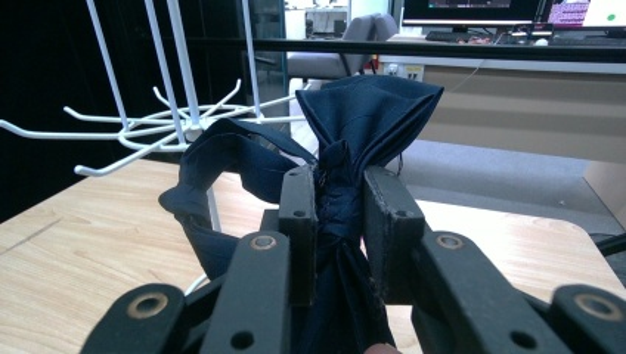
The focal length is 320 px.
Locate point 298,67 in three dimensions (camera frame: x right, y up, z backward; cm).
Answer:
(-12.3, 100.9, -295.2)

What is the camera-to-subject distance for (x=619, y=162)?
1296mm

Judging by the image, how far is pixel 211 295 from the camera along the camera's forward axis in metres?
0.066

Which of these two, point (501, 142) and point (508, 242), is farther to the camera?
point (501, 142)

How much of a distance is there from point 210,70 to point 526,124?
133.6 cm

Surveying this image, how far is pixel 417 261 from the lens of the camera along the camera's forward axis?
2.86 inches

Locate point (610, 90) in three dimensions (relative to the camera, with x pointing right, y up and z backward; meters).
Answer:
(1.100, 0.318, -1.178)

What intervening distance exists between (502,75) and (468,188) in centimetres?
65.0

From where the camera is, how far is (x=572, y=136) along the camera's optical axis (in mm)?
1295

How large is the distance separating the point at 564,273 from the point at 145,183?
0.622 meters

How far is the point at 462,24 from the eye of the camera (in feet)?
5.093

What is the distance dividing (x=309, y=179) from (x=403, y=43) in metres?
1.063

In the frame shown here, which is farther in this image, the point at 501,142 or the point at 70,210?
the point at 501,142

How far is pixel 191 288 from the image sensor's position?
1.149 feet

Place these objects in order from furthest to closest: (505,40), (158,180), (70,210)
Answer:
(505,40) → (158,180) → (70,210)

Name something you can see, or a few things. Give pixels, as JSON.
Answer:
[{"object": "dark blue bow tie", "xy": [369, 111]}]

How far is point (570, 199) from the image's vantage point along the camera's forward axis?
1.599 m

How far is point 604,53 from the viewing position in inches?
34.54
